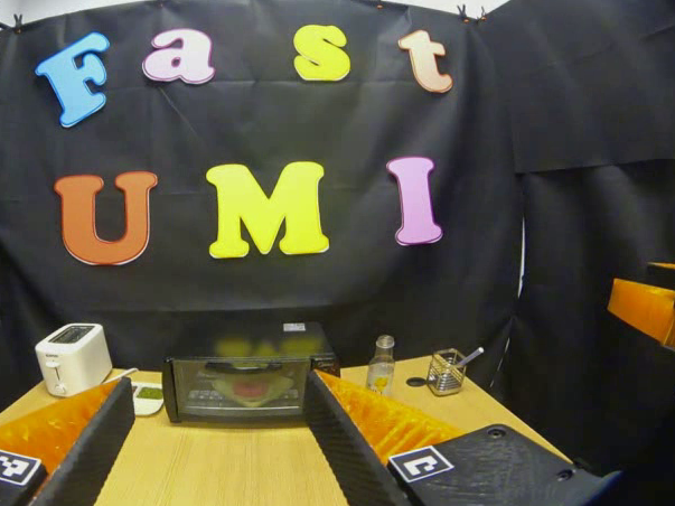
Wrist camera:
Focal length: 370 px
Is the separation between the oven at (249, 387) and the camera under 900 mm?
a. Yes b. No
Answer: a
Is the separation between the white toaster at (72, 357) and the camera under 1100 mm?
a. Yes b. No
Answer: a
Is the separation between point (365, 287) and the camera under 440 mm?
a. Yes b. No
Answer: b
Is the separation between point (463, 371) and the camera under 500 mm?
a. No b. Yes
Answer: a
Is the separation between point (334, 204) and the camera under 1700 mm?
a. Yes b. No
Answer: a
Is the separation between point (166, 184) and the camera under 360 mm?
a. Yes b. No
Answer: b
